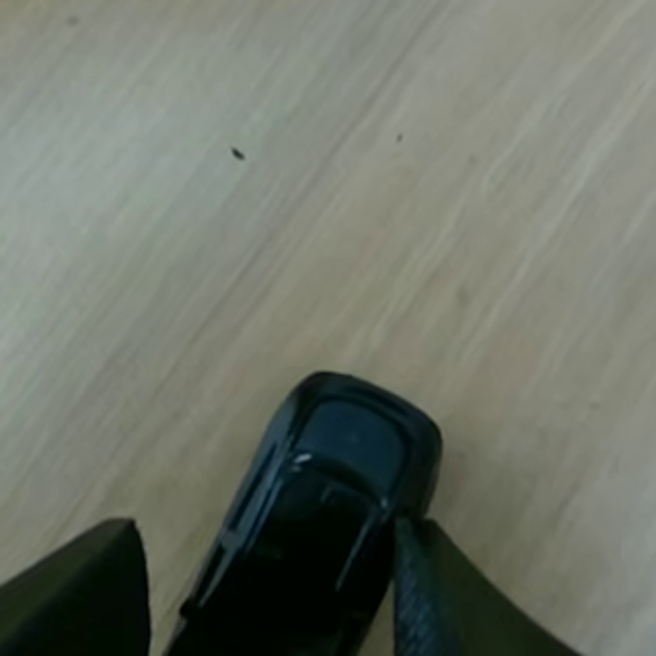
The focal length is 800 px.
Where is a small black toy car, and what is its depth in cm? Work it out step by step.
Location: (293, 585)
Endpoints: (214, 548), (371, 624)
Size in the image = sqrt((371 - 214)^2 + (624 - 548)^2) = 174 px
True size ≈ 2.7 cm
Distance from the camera = focal length * true size / size in the image = 800 * 2.7 / 174 = 12.4 cm
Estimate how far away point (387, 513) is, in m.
0.121
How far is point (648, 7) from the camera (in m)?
0.146
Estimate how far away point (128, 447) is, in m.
0.139
